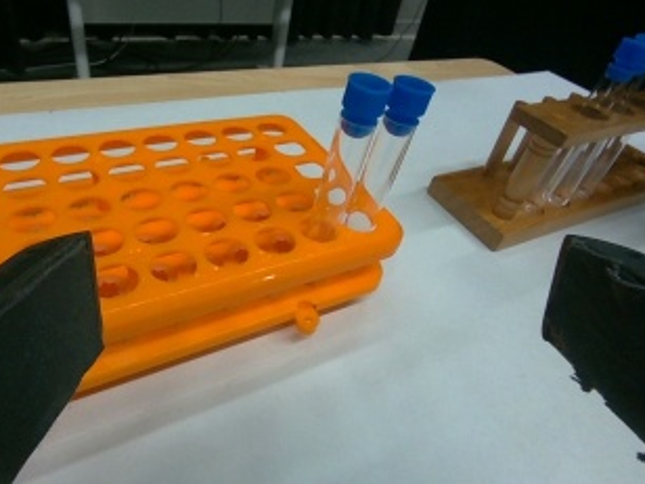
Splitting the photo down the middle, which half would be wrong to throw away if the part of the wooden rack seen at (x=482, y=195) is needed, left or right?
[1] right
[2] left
1
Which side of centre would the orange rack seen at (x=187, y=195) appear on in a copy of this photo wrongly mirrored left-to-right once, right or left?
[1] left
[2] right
2
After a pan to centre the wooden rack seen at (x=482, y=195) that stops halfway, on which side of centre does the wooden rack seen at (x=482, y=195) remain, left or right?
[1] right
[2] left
1
